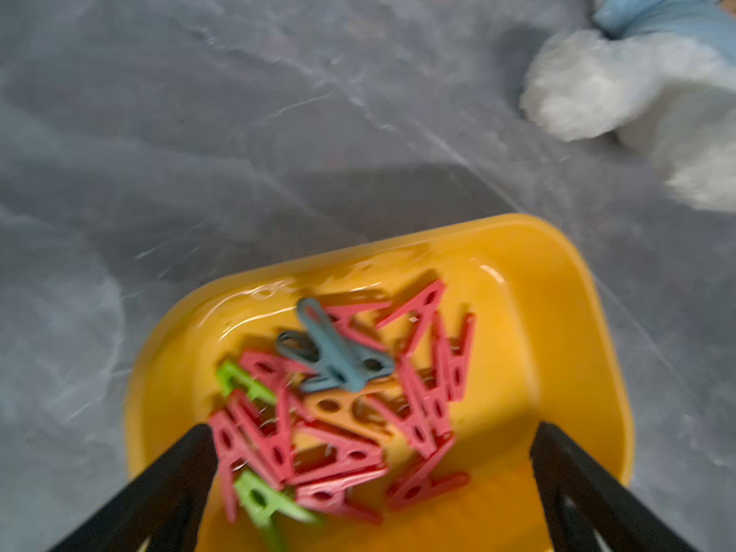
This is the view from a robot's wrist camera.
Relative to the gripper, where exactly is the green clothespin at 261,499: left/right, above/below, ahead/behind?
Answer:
6.9 centimetres left, 12.4 centimetres down and 5.3 centimetres forward to get there.
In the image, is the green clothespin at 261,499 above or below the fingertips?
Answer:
In the image, the green clothespin at 261,499 is below the fingertips.
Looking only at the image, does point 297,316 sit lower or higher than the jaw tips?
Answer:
In the image, point 297,316 appears higher than the jaw tips.
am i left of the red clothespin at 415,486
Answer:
yes
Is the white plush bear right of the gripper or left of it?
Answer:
Pretty sure it's right.
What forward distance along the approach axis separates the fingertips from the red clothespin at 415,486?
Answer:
Roughly 7.0 centimetres ahead of the tips.
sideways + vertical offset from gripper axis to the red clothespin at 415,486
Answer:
The in-plane displacement from the gripper axis to the red clothespin at 415,486 amounts to 2.2 centimetres right and 14.1 centimetres down.
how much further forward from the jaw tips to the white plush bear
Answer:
It's 13.6 centimetres.
